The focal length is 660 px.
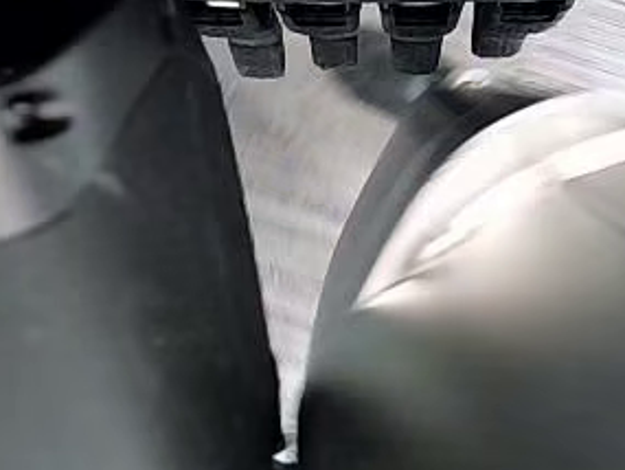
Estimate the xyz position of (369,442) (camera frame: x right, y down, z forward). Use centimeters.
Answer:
(0.7, 2.3, 7.5)

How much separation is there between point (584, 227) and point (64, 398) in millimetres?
72

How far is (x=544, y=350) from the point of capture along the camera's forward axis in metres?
0.07

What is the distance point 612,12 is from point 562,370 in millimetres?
565

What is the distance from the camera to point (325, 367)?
91 mm

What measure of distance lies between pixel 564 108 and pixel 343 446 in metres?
0.10

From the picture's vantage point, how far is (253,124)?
1.953ft

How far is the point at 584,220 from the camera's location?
96 millimetres

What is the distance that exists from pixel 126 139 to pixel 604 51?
1.917 ft

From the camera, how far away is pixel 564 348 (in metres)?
0.07

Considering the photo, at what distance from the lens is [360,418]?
78mm

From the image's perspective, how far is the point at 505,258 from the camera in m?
0.10

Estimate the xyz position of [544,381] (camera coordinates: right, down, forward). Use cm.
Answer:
(2.5, 1.6, 7.1)

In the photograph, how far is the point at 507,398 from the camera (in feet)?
0.23

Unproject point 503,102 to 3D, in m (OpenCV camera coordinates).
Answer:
(0.050, -0.035, 0.169)

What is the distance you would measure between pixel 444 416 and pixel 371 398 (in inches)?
0.40

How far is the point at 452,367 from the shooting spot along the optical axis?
79mm
